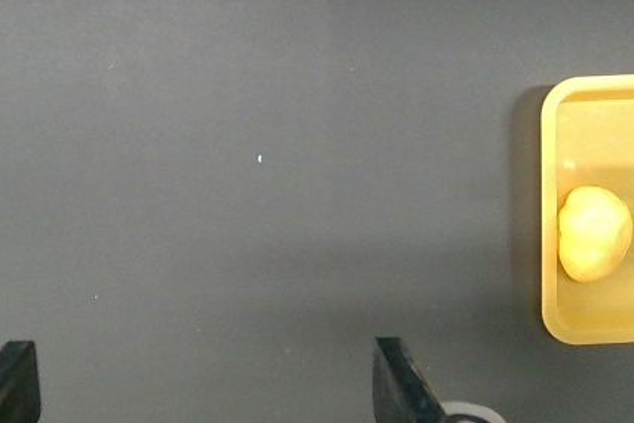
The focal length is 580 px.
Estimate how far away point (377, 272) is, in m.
0.587
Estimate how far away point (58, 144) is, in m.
0.575
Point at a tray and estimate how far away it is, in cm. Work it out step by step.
Location: (633, 137)
Opposite edges: (627, 76), (627, 340)
Span in the image = 340 - 76 = 264 px
True span: about 26.4 cm
Distance from the camera = focal length * true span / span in the image = 580 * 26.4 / 264 = 58.0 cm
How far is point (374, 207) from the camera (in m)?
0.582
